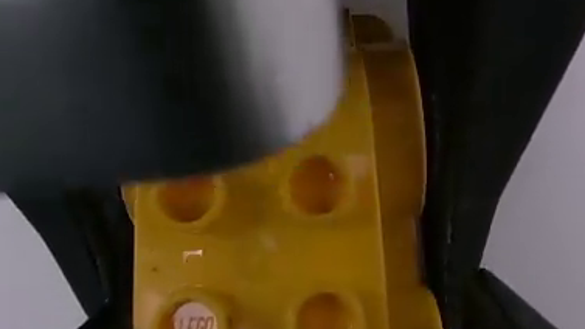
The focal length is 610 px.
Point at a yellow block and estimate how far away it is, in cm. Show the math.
Position in the image: (258, 247)
Edge pixels: (135, 240), (418, 231)
Apparent span = sqrt((418 - 135)^2 + (240 - 231)^2) = 283 px
Real span ≈ 4.2 cm
Distance from the camera = focal length * real span / apparent span = 610 * 4.2 / 283 = 9.1 cm
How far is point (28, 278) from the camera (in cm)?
13.4
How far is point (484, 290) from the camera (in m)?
0.085
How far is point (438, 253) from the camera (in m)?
0.092
